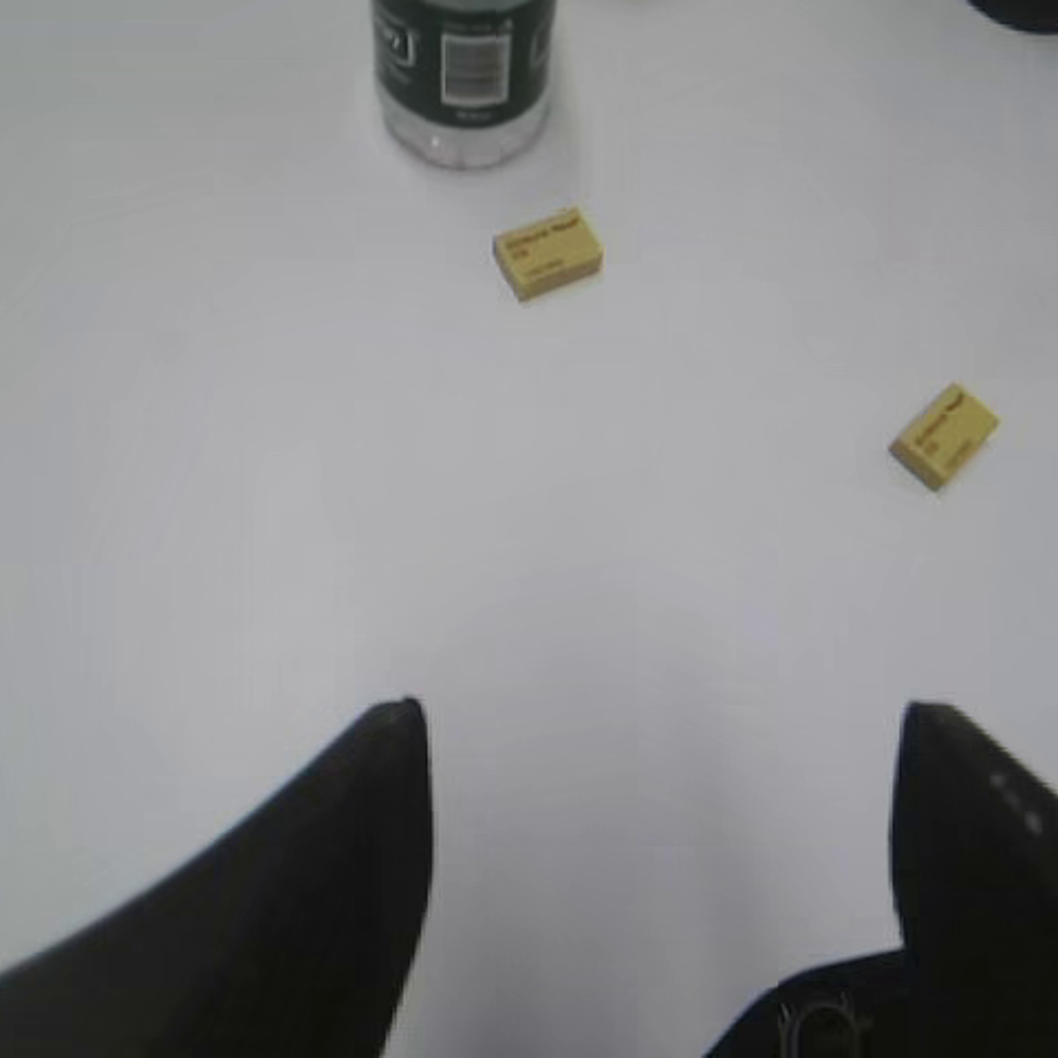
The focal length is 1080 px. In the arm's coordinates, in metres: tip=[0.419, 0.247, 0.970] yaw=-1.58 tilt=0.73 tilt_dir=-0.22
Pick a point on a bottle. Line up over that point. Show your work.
Bottle: pixel (463, 65)
Going straight down, the gripper lands at: (520, 842)
Gap right in the image ≈ -0.030 m
Gap up in the image ≈ 0.219 m
Image right, in the arm's axes = (cos(yaw), sin(yaw)) = (cos(-1.58), sin(-1.58)) = (-0.009, -1.000)
Image up, in the arm's axes = (-sin(yaw), cos(yaw)) = (1.000, -0.009)
Move = gap right × image right + gap up × image up = -0.030 × (-0.009, -1.000) + 0.219 × (1.000, -0.009) = (0.219, 0.028) m
Target = tip + move = (0.419, 0.247) + (0.219, 0.028) = (0.638, 0.275) m
Distance to move = √(0.219² + 0.028²) = 0.221 m
Already lined up (within 0.02 m)? 0.221 ≥ 0.02, so no
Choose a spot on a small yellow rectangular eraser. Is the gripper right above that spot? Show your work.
Small yellow rectangular eraser: pixel (556, 252)
Going straight down, the gripper lands at: (520, 842)
Gap right in the image ≈ 0.003 m
Gap up in the image ≈ 0.187 m
Image right, in the arm's axes = (cos(yaw), sin(yaw)) = (cos(-1.58), sin(-1.58)) = (-0.009, -1.000)
Image up, in the arm's axes = (-sin(yaw), cos(yaw)) = (1.000, -0.009)
Move = gap right × image right + gap up × image up = 0.003 × (-0.009, -1.000) + 0.187 × (1.000, -0.009) = (0.187, -0.005) m
Target = tip + move = (0.419, 0.247) + (0.187, -0.005) = (0.606, 0.242) m
Distance to move = √(0.187² + (-0.005)²) = 0.187 m
Lined up (within 0.02 m)? 0.187 ≥ 0.02, so no
